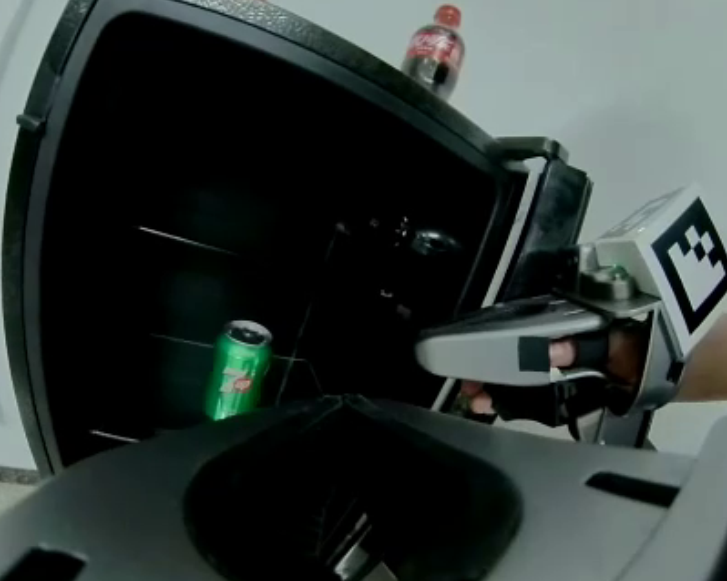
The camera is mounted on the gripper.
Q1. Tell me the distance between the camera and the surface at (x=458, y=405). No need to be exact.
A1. The camera is 10 inches from the surface at (x=458, y=405).

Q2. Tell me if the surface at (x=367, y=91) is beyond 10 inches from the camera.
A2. no

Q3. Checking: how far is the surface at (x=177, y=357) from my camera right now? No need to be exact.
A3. Maybe 16 inches.

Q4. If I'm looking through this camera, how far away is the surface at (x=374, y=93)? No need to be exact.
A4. 6 inches from the camera.

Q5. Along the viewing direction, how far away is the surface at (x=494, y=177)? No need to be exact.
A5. Somewhere near 9 inches.

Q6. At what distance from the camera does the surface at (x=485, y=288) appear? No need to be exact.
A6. Estimated at 10 inches.

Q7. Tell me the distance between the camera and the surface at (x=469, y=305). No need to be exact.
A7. Around 10 inches.

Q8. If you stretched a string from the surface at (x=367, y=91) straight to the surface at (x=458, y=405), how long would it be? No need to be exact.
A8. It's about 11 inches.

